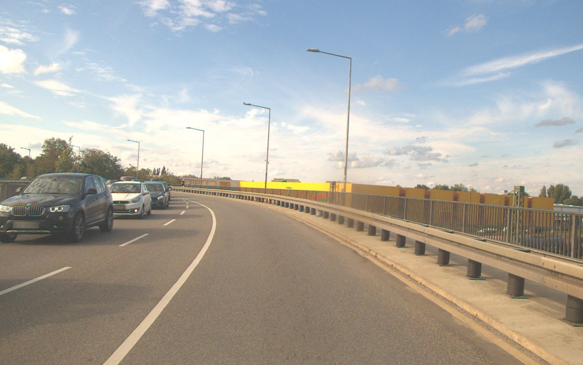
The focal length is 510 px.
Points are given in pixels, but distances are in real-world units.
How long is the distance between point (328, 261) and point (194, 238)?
200 inches

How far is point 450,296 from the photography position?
6.98 m

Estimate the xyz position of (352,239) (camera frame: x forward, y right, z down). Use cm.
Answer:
(1369, 163, 146)

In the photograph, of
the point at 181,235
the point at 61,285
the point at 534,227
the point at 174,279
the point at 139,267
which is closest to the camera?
the point at 61,285

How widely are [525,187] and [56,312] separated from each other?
25632 mm

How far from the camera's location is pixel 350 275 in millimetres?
8654

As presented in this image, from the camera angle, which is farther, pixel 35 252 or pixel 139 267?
pixel 35 252

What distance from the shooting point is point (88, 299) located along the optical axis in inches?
258

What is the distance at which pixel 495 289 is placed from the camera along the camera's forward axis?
719cm

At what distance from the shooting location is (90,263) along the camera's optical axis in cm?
962

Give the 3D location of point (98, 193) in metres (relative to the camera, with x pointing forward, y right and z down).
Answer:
(13.82, -5.18, 0.27)

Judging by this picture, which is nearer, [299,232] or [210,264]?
[210,264]

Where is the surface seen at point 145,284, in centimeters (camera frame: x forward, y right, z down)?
(771, -220, 145)

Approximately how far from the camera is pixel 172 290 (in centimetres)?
720

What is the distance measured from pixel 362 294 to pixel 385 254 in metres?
3.73

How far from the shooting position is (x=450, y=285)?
7.54m

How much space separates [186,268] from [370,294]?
3497mm

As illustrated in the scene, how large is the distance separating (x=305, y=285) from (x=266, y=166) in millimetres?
42236

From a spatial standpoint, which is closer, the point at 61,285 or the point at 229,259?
the point at 61,285

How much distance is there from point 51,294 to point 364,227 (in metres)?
11.9

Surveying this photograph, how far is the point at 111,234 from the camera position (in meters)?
14.9

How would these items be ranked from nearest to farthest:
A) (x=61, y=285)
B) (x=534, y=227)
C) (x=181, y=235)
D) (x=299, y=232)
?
(x=61, y=285) < (x=534, y=227) < (x=181, y=235) < (x=299, y=232)

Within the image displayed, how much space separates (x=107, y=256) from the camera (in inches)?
416
